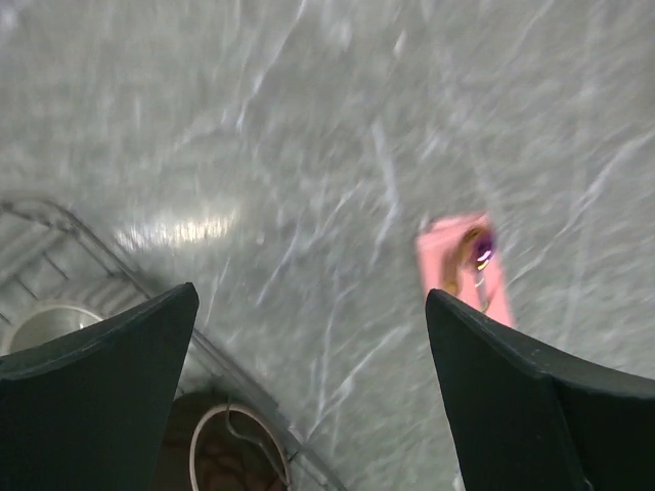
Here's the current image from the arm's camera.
How far laterally do the gripper fingers have to travel to be aligned with the soft salmon-pink cloth case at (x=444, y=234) (cm)? -> 12.9 right
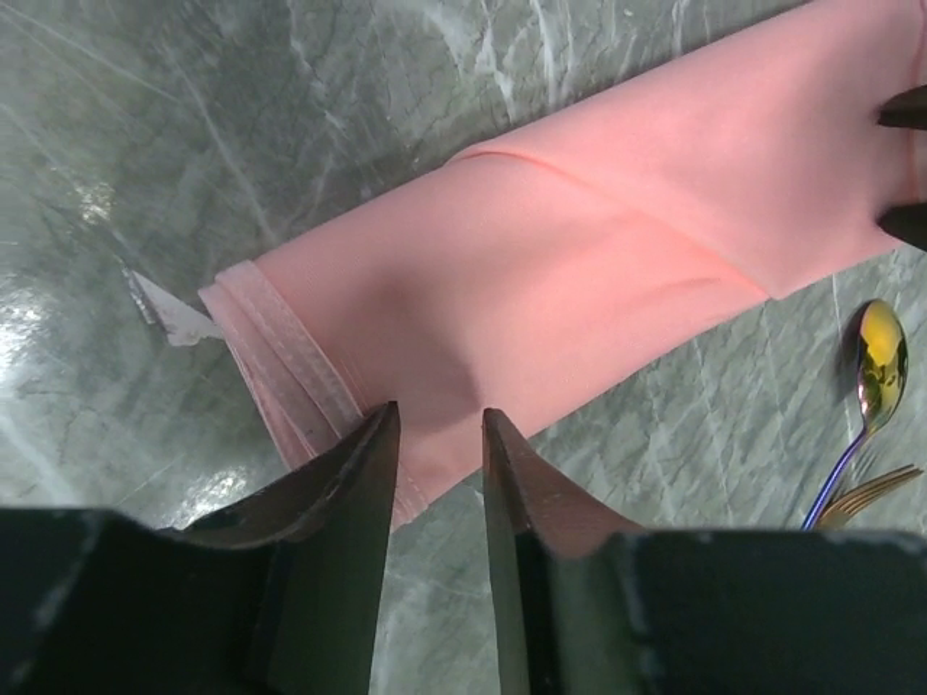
How far laterally do the gripper fingers have to travel to be aligned with the slim gold metal fork (cm)? -> 19.9 right
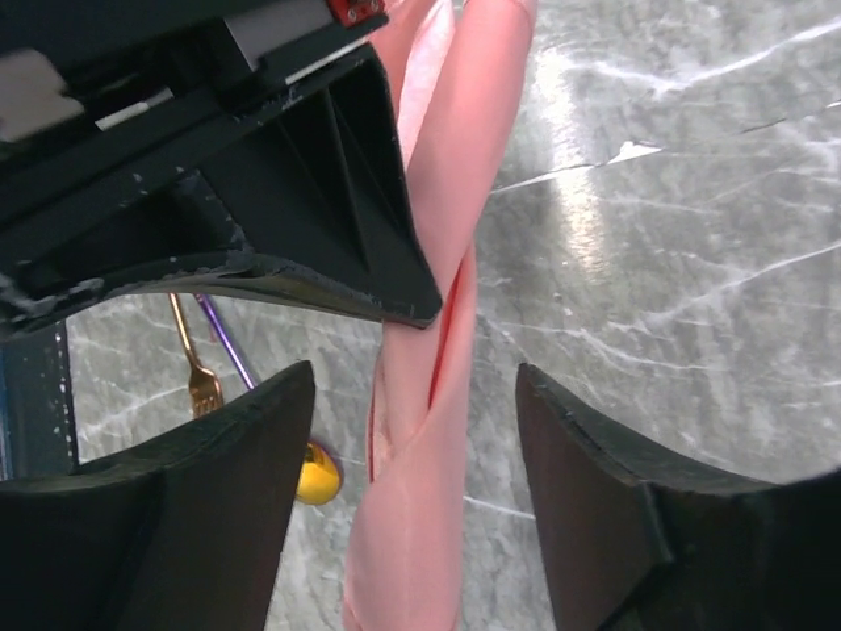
How far laterally do the gripper fingers have to travel to be aligned with the fork at (x=205, y=388) (cm)? -> 14.9 left
